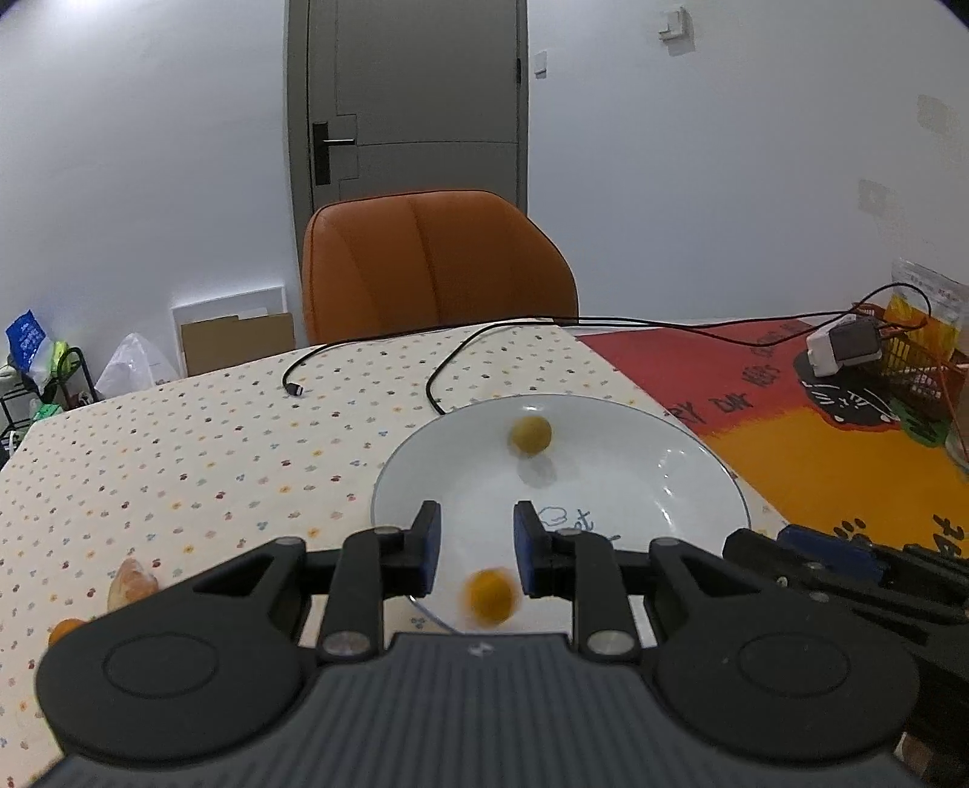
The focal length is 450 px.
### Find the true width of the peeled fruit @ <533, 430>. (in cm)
3

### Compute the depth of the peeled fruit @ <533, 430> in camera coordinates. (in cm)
30

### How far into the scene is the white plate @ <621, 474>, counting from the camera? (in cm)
28

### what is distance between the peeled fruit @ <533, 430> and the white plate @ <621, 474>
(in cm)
7

